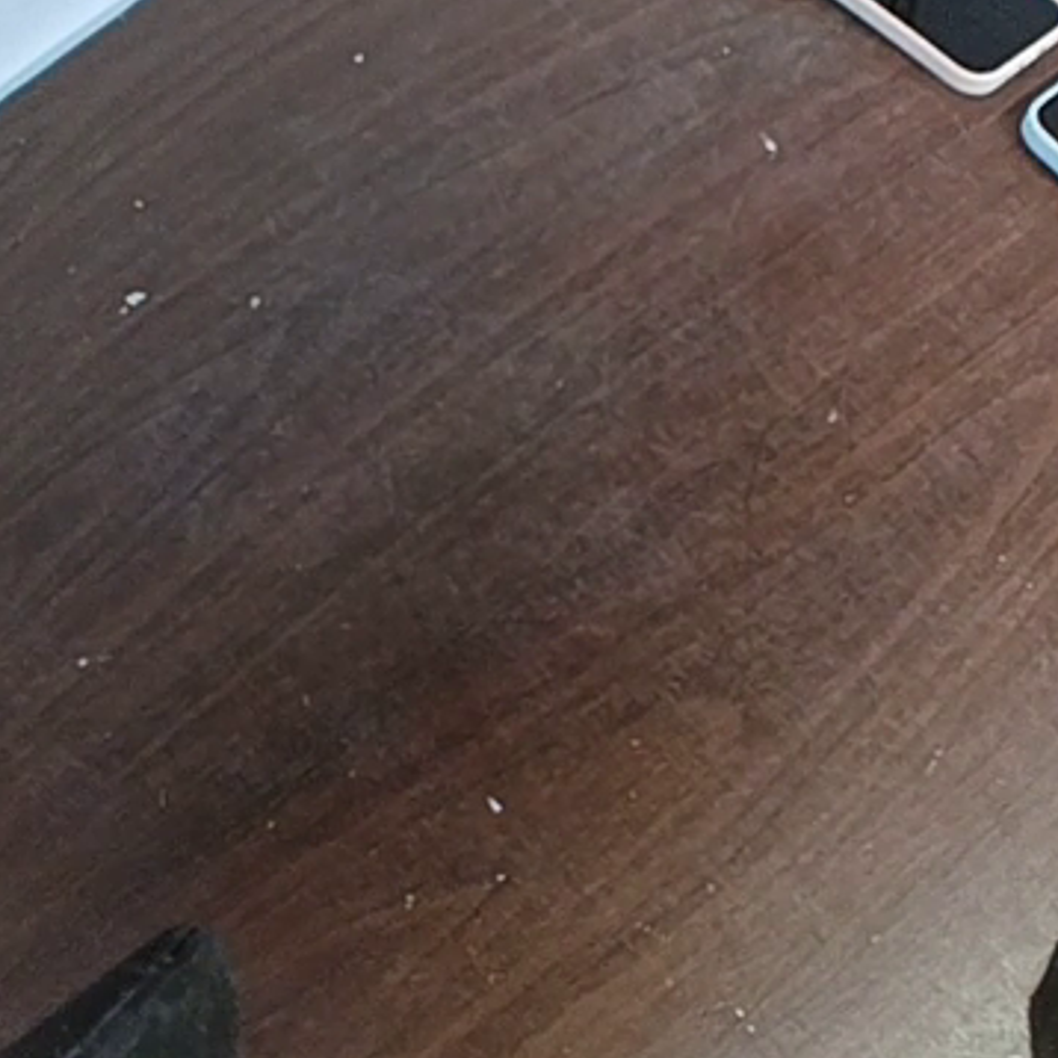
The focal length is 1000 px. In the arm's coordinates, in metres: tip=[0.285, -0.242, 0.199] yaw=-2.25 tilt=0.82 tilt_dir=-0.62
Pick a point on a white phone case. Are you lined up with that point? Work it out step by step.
White phone case: at (970, 81)
Going straight down, the gripper lands at: (677, 924)
Offset right in the image ≈ 0.121 m
Offset up in the image ≈ 0.299 m
Image right, in the arm's axes = (cos(yaw), sin(yaw)) = (cos(-2.25), sin(-2.25)) = (-0.628, -0.778)
Image up, in the arm's axes = (-sin(yaw), cos(yaw)) = (0.778, -0.628)
Move = offset right · image right + offset up · image up = 0.121 · (-0.628, -0.778) + 0.299 · (0.778, -0.628) = (0.157, -0.282) m
Target = tip + move = (0.285, -0.242) + (0.157, -0.282) = (0.442, -0.524) m
Length of the move = √(0.157² + (-0.282)²) = 0.323 m
Lined up (within 0.02 m)? 0.323 ≥ 0.02, so no
